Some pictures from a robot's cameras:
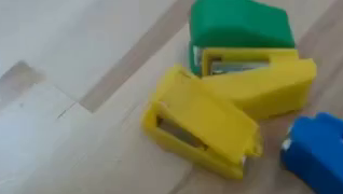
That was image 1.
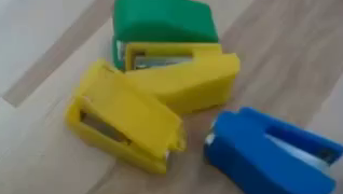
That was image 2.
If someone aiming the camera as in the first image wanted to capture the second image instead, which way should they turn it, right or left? right
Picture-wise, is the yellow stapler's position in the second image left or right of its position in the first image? left
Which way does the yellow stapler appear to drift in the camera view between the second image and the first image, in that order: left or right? right
